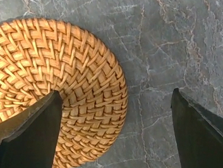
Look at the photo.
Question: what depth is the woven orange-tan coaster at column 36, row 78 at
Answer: Approx. 15.1 cm

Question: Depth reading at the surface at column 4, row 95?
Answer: Approx. 15.3 cm

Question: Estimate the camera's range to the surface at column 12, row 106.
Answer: Approx. 15.6 cm

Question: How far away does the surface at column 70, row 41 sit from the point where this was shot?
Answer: Approx. 14.6 cm

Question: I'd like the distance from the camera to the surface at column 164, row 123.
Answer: Approx. 17.7 cm

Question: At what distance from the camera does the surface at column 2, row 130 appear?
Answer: Approx. 9.3 cm

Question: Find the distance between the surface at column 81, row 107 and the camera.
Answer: Approx. 16.1 cm

